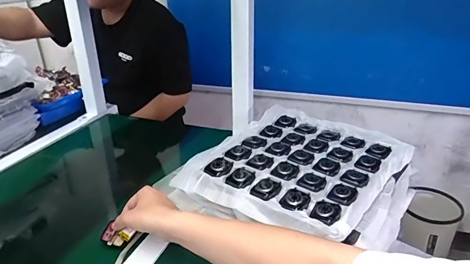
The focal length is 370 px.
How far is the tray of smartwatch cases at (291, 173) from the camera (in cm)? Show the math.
Opposite edges: (170, 184), (413, 147)
Real size ≈ 40.5 cm
Apparent size = √((413 - 170)² + (184 - 147)²) = 246 px
Distance from the camera = focal length · real size / apparent size = 370 · 40.5 / 246 = 60.9 cm
